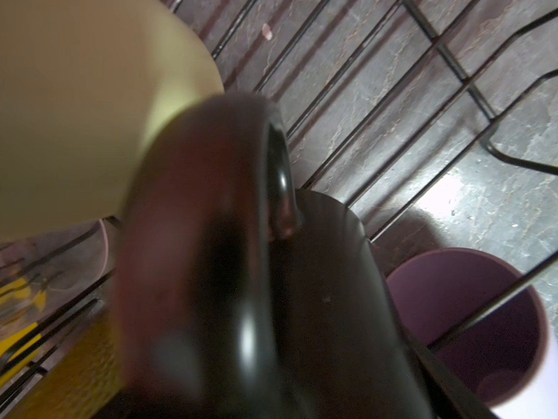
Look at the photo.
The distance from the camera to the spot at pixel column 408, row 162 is 14.7 centimetres.
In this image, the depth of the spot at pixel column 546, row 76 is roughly 11.6 centimetres.
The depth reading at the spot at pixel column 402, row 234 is 16.2 centimetres.
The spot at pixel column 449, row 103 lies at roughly 13.6 centimetres from the camera.
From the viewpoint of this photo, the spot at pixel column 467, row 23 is 12.3 centimetres away.
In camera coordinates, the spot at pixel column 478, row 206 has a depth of 15.2 centimetres.
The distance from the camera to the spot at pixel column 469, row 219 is 15.5 centimetres.
